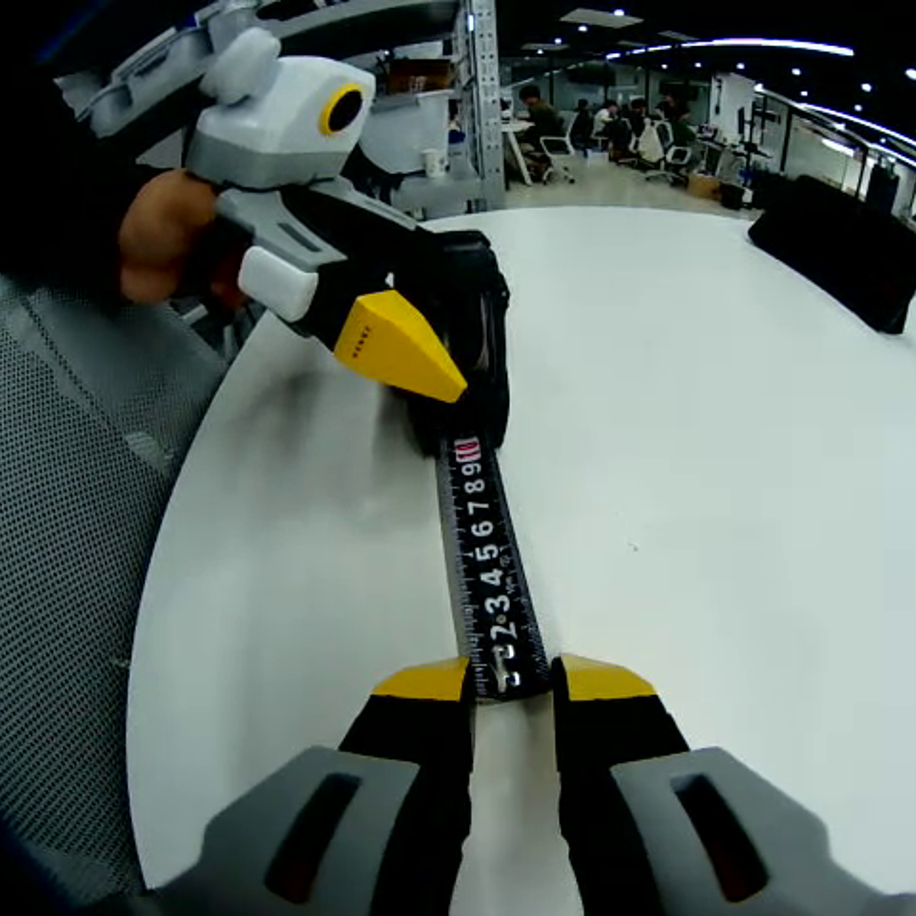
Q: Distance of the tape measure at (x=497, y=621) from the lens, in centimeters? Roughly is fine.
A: Depth: 12 cm.
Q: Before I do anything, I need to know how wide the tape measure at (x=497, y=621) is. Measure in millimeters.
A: 24 mm
